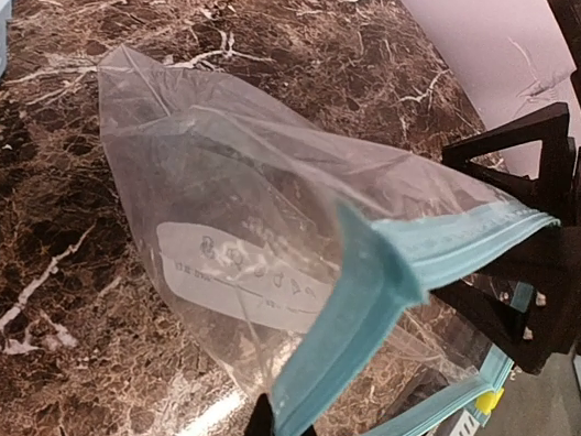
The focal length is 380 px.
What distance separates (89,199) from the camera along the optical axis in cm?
21.0

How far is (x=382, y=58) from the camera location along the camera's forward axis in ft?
1.42

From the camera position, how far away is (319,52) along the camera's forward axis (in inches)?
14.54

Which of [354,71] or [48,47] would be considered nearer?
[48,47]

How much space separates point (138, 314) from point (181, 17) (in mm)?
246

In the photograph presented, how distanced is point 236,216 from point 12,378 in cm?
17.4

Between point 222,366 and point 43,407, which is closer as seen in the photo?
point 43,407

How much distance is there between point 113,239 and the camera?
21.2 cm

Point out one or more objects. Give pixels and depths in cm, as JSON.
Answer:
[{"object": "zip-top bag", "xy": [247, 195], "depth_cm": 25.4}]

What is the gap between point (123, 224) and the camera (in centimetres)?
21.8

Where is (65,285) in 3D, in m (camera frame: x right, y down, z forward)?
(-0.129, 0.040, 0.188)

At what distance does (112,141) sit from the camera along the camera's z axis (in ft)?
0.74

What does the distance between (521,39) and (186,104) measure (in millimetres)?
557

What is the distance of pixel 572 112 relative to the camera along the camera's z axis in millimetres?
496

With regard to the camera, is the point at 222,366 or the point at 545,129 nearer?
the point at 545,129

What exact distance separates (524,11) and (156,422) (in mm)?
700

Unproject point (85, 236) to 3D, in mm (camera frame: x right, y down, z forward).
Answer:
(-122, 12, 202)

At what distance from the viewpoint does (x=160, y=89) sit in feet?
0.83
